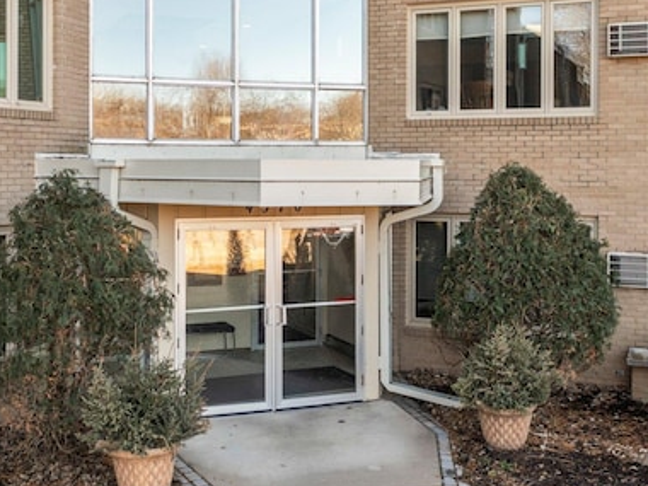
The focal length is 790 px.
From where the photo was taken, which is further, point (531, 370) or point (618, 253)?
point (618, 253)

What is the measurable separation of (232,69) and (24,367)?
181 inches

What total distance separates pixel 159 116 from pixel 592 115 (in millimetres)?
5584

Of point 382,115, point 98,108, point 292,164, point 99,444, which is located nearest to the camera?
point 99,444

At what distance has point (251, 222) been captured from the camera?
30.2 ft

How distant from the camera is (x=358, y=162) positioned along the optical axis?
8464 mm

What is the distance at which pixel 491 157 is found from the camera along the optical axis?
10816 mm

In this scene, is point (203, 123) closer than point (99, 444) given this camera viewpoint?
No

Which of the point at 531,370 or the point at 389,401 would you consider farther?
the point at 389,401

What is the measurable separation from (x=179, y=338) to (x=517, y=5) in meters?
6.31

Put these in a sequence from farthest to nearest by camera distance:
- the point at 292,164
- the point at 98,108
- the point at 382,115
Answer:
the point at 382,115, the point at 98,108, the point at 292,164

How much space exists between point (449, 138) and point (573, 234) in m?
2.73

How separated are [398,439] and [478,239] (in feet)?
7.69

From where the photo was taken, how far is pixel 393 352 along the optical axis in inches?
451

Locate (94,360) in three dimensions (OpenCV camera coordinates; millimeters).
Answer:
(-2098, 1076, 7179)

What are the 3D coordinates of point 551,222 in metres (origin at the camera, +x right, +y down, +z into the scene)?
(2.47, -0.22, 8.72)

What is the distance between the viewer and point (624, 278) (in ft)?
33.9

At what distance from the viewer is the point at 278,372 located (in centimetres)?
944

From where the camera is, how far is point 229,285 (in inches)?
365

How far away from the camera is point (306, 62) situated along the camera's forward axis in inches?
399

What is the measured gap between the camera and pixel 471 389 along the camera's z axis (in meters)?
8.12

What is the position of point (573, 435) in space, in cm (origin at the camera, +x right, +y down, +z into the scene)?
(272, 210, 876)

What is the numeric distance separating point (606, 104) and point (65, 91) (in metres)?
6.75
